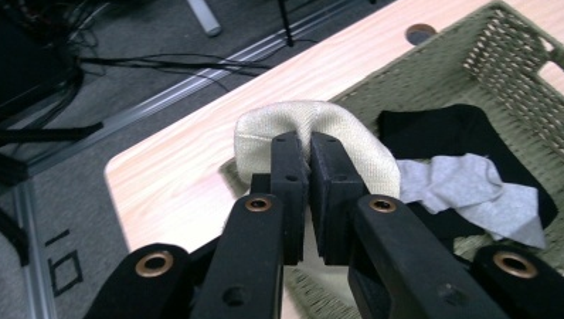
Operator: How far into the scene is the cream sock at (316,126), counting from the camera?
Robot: roughly 13.0 cm
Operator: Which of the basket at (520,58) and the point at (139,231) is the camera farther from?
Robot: the point at (139,231)
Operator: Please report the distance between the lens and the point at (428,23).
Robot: roughly 50.6 cm
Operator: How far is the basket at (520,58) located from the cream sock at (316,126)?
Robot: roughly 38.1 cm
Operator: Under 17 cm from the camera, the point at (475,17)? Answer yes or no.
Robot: no
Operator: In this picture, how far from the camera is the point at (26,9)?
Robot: roughly 134.8 cm
